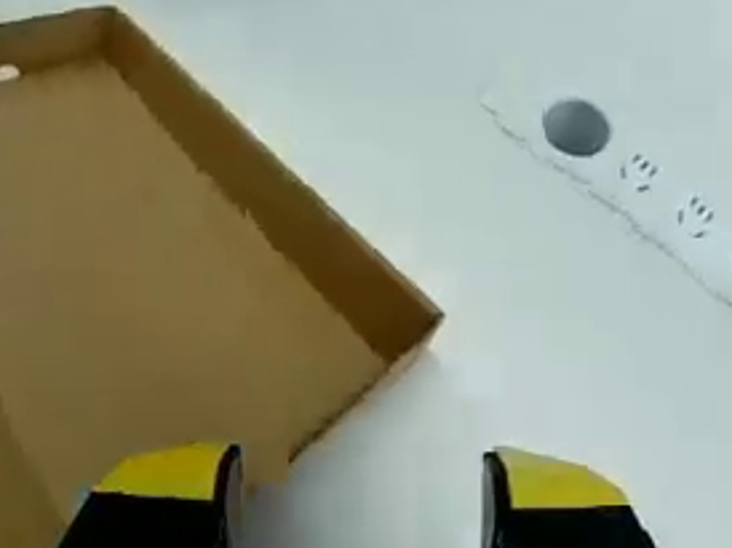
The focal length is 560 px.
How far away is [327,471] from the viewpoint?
0.244 meters

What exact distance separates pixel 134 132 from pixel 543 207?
23.3 centimetres

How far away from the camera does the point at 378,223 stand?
29.1 centimetres

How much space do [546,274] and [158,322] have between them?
0.182 m

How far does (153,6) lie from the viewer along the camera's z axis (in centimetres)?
38.3

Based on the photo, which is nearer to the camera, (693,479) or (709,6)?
(693,479)

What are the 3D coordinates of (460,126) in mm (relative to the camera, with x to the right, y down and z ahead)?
(54, -83, 311)

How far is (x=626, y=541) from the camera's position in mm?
71

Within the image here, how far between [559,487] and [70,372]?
7.05 inches

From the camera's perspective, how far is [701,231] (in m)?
0.269

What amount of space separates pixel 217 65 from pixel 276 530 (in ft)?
0.932

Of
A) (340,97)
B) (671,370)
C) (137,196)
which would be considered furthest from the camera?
(340,97)

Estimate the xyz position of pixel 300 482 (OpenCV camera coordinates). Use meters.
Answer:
(-0.029, 0.095, 0.243)

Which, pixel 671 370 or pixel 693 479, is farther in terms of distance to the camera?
pixel 671 370

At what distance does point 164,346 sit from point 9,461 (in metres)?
0.136

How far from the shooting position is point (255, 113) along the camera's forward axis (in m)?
0.328

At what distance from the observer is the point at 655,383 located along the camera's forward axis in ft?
0.795

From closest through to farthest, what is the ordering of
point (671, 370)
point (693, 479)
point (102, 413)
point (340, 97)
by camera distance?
point (102, 413) → point (693, 479) → point (671, 370) → point (340, 97)

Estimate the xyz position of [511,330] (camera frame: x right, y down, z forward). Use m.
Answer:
(0.069, 0.028, 0.262)

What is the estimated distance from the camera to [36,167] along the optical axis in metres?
0.257

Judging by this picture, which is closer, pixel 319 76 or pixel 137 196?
pixel 137 196

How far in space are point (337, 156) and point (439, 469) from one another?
0.174 meters

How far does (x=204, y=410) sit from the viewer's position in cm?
20.6
